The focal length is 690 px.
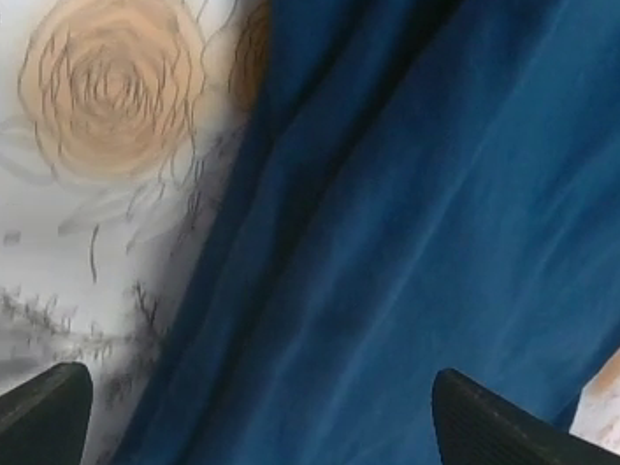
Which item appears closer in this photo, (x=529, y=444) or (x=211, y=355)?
(x=529, y=444)

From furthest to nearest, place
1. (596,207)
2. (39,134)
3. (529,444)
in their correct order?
(596,207)
(39,134)
(529,444)

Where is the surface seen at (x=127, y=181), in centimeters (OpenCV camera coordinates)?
(-3.9, -1.1, 14.7)

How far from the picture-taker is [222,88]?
6.05 inches

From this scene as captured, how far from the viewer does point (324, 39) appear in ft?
0.466

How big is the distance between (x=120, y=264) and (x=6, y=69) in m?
0.050

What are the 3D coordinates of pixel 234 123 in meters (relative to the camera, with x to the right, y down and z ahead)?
(-0.017, -0.025, 0.160)

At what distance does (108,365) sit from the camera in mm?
163

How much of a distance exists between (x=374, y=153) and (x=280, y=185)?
2.1 centimetres

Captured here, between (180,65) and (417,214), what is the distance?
5.8 cm

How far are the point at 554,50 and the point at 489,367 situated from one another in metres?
0.096

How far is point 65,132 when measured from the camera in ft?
0.437

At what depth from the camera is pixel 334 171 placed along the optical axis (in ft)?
0.477

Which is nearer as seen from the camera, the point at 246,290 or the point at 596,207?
the point at 246,290

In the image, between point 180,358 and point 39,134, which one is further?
point 180,358

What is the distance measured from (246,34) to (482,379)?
0.131 metres

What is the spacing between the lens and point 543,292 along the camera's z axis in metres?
0.231

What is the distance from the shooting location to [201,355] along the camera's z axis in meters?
0.151

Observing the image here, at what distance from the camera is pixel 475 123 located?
137mm

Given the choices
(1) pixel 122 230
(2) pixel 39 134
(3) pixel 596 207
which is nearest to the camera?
(2) pixel 39 134

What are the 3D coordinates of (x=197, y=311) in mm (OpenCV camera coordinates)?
(-27, 19, 162)

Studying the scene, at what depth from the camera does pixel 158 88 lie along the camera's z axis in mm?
143

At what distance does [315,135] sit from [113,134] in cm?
4.1
